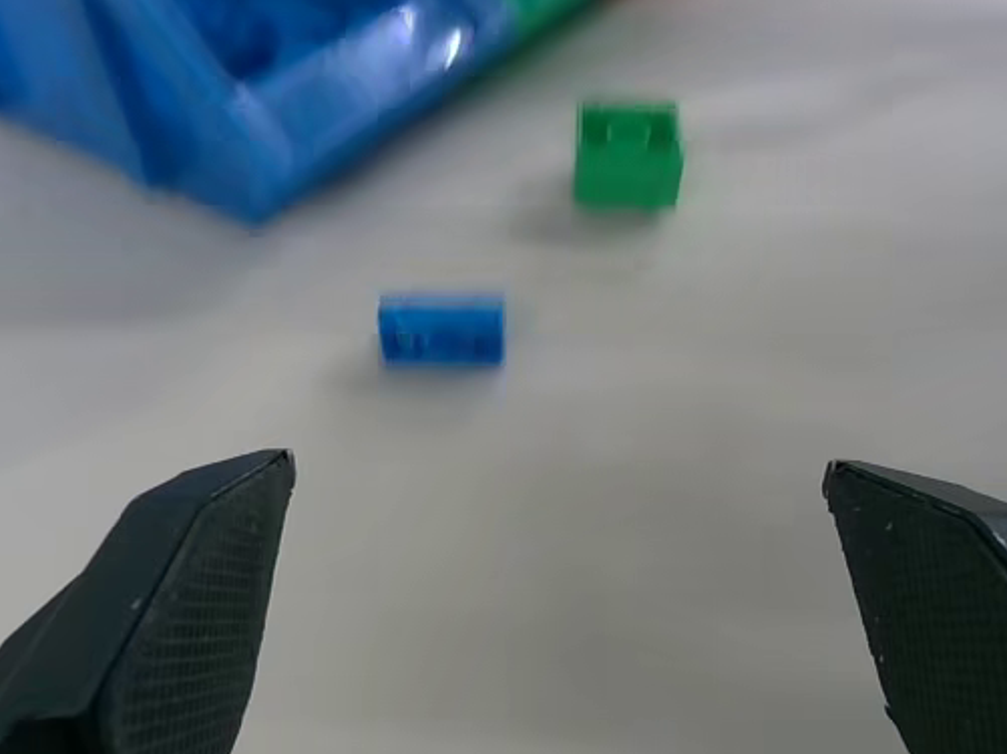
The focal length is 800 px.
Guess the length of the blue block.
32 millimeters

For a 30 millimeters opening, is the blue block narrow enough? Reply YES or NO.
YES

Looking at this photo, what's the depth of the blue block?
201 millimeters

